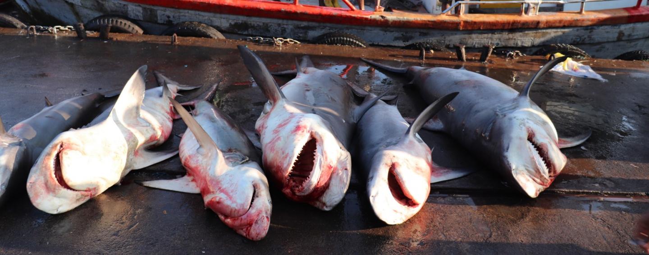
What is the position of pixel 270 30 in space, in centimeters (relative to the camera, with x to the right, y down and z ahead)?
(-97, -174, 834)

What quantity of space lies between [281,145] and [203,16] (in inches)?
236

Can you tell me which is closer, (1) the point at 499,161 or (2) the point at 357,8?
(1) the point at 499,161

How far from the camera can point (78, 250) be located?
2.74m

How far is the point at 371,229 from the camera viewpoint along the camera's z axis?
9.75 feet

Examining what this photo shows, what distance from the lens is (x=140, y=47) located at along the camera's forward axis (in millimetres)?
7129

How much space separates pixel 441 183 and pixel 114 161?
2398 millimetres

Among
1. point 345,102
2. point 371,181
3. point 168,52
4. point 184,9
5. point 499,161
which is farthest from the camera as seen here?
point 184,9

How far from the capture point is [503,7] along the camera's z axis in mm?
9820

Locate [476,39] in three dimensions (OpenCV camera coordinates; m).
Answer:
(2.75, -1.60, 8.40)

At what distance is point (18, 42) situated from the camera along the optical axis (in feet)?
23.7

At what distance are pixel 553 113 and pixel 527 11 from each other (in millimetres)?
4052

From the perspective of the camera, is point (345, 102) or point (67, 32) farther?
point (67, 32)

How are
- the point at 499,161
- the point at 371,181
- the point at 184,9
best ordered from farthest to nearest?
the point at 184,9 > the point at 499,161 > the point at 371,181

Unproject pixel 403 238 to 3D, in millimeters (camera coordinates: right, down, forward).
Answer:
(494, 699, 2914)

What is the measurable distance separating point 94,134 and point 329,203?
1740 millimetres

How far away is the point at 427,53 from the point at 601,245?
16.4 ft

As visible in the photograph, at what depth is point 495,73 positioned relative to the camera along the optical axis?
6.48 m

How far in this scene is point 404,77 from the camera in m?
6.16

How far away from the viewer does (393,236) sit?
292 cm

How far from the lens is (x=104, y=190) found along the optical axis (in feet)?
10.6

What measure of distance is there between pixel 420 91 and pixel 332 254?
10.2 feet
